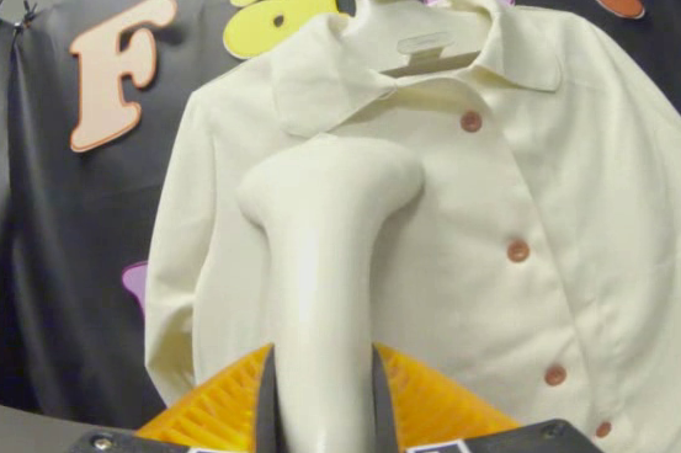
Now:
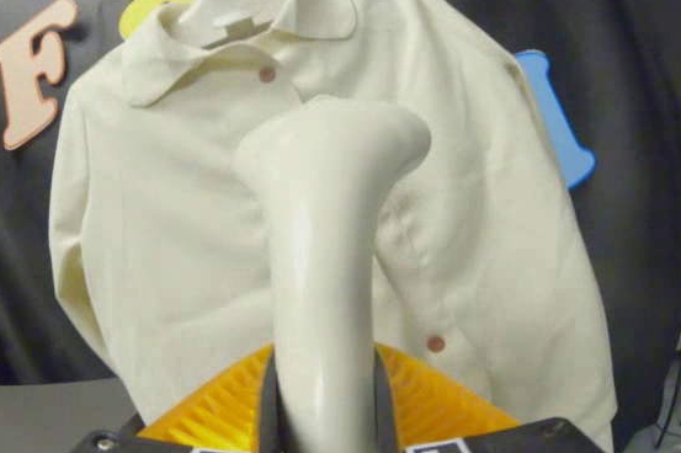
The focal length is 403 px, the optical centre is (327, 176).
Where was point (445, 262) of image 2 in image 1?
[632, 350]
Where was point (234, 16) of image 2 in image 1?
[417, 42]
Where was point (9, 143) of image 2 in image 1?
[76, 144]
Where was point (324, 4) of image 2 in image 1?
[525, 47]
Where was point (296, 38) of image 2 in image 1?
[502, 82]
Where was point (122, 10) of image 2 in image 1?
[228, 17]
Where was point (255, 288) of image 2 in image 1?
hidden
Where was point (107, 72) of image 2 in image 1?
[248, 83]
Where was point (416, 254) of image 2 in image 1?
[612, 343]
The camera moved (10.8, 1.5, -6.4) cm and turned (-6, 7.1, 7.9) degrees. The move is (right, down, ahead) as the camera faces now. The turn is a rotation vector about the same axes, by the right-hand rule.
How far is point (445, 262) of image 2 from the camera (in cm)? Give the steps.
In image 1: (632, 350)
Lens distortion: too large to triangulate
Depth by eye ≈ 28.8 cm
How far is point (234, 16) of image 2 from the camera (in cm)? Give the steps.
In image 1: (417, 42)
Lens distortion: too large to triangulate
Depth by eye ≈ 35.3 cm
